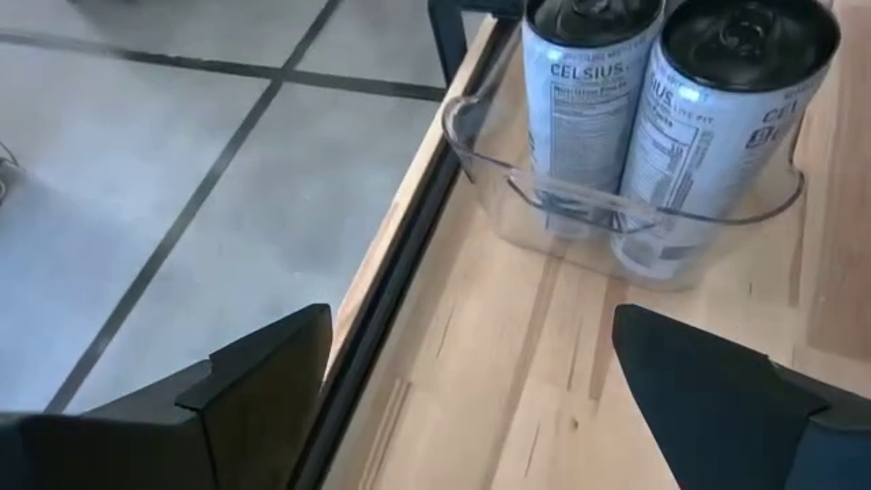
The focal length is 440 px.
whats the distance gripper tips -> the can located at (742, 53)
Tell me briefly.
Answer: My estimate: 0.138 metres.
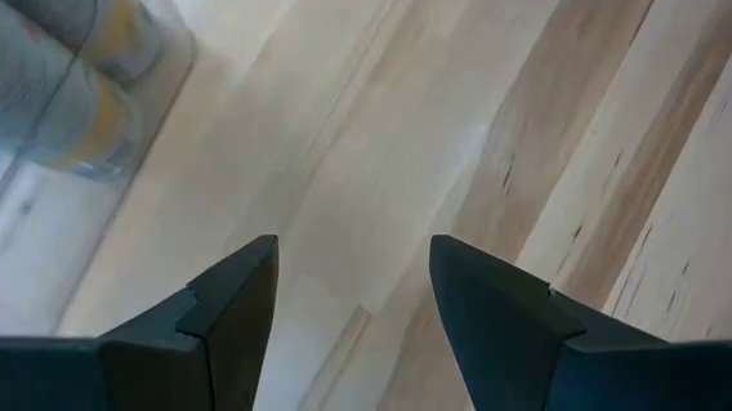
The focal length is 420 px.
whats the distance gripper tips -> the can located at (3, 90)
Tell me briefly.
Answer: My estimate: 0.144 metres.
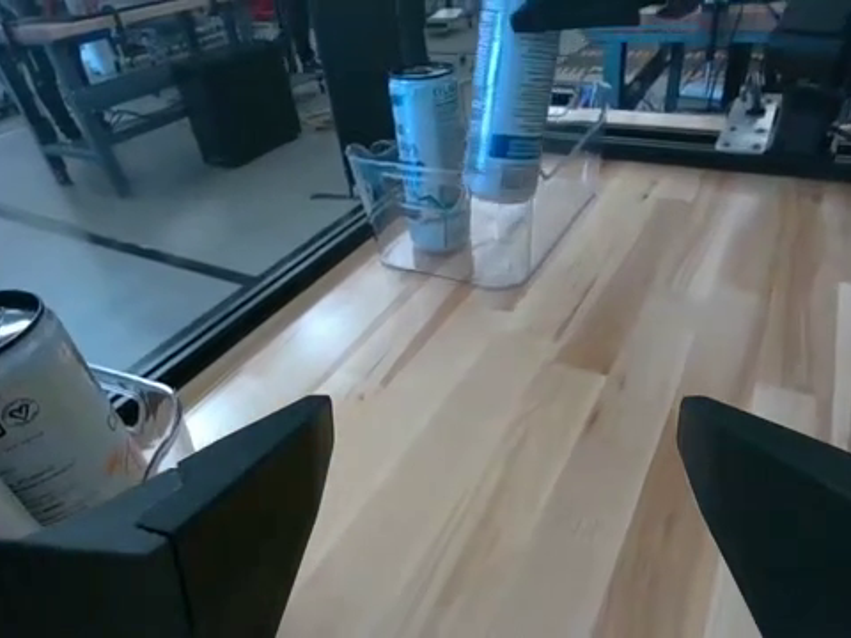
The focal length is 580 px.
whats the distance gripper tips -> the soda can located at (515, 71)
Tell me briefly.
Answer: My estimate: 0.329 metres.
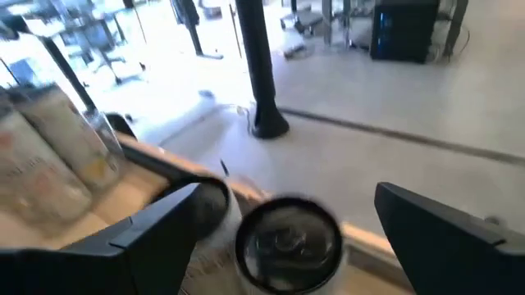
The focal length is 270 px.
whats the distance gripper tips -> the can located at (44, 105)
Tell me briefly.
Answer: My estimate: 0.351 metres.
